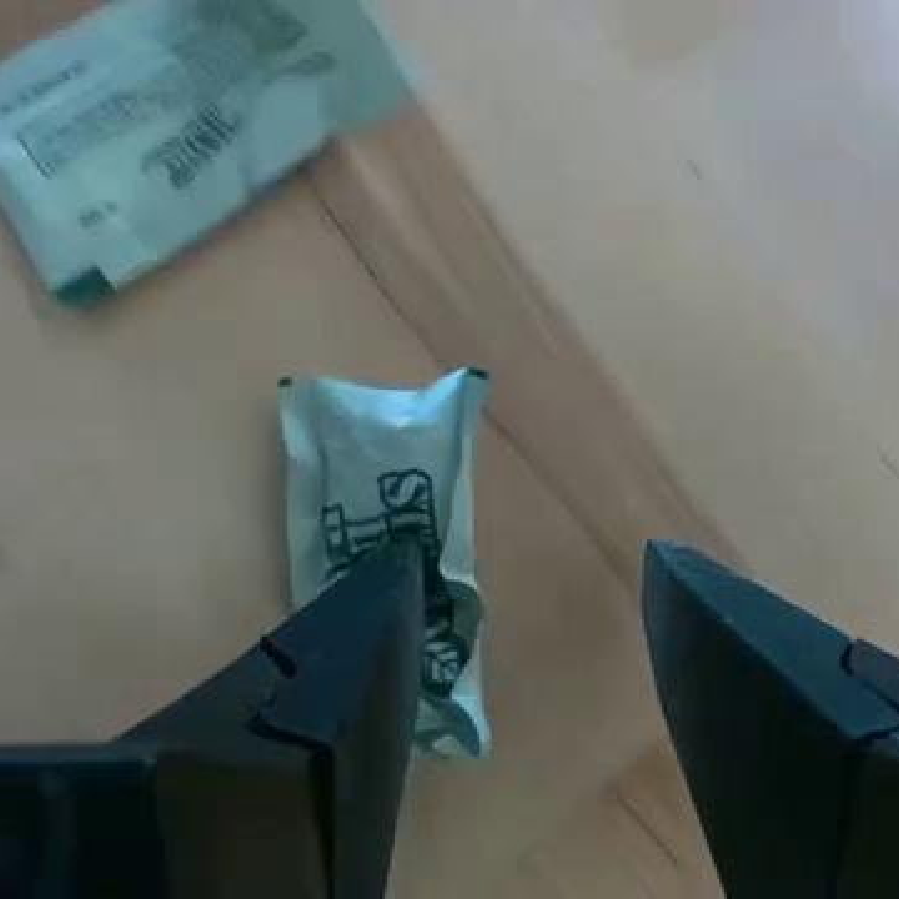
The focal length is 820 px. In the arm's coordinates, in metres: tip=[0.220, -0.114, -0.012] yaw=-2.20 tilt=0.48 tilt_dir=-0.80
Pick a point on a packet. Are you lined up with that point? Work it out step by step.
Packet: at (380, 440)
Going straight down, the gripper lands at: (544, 582)
Error right in the image ≈ -0.024 m
Error up in the image ≈ 0.019 m
Image right, in the arm's axes = (cos(yaw), sin(yaw)) = (cos(-2.20), sin(-2.20)) = (-0.589, -0.808)
Image up, in the arm's axes = (-sin(yaw), cos(yaw)) = (0.808, -0.589)
Move = error right * image right + error up * image up = -0.024 * (-0.589, -0.808) + 0.019 * (0.808, -0.589) = (0.029, 0.008) m
Goal = tip + move = (0.220, -0.114) + (0.029, 0.008) = (0.249, -0.106) m
Length of the move = sqrt(0.029^2 + 0.008^2) = 0.030 m
Lined up (within 0.02 m)? 0.030 >= 0.02, so no
